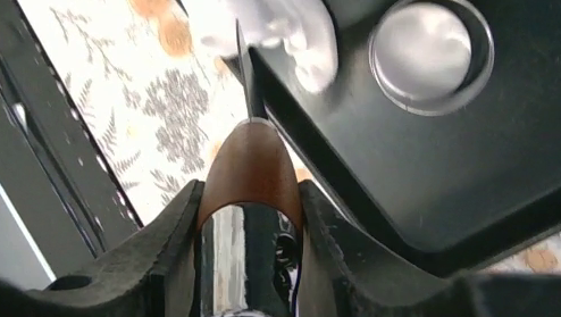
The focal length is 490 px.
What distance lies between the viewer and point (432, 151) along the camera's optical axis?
1.126ft

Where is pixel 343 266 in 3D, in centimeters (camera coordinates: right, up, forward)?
(1.0, -1.8, 8.3)

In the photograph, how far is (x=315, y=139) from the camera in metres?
0.361

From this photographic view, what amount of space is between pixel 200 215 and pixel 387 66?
0.722 feet

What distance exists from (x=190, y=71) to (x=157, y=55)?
0.099ft

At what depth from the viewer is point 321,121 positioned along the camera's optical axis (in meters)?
0.356

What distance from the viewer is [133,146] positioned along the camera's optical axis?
16.06 inches

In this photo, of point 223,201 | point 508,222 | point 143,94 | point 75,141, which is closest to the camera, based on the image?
point 223,201

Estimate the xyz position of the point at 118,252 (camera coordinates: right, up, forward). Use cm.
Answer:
(-3.0, -1.7, 9.0)

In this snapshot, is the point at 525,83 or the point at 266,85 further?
the point at 266,85

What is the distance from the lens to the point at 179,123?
389 mm

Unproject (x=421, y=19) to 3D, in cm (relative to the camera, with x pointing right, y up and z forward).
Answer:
(8.8, 8.7, 30.8)

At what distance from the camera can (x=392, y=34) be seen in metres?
0.306

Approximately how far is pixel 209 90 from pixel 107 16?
0.335ft

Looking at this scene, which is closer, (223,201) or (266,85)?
(223,201)

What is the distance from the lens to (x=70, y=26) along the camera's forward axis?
0.387 m

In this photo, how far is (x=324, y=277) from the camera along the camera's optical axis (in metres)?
0.081

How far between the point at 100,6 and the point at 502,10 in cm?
28.9

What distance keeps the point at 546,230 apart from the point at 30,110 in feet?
1.366

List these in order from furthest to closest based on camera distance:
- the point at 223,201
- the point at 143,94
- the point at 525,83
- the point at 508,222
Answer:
the point at 143,94
the point at 508,222
the point at 525,83
the point at 223,201

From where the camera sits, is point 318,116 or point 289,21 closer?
point 289,21

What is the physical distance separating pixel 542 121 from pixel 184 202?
0.909ft

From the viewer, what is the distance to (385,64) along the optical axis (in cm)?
30.4
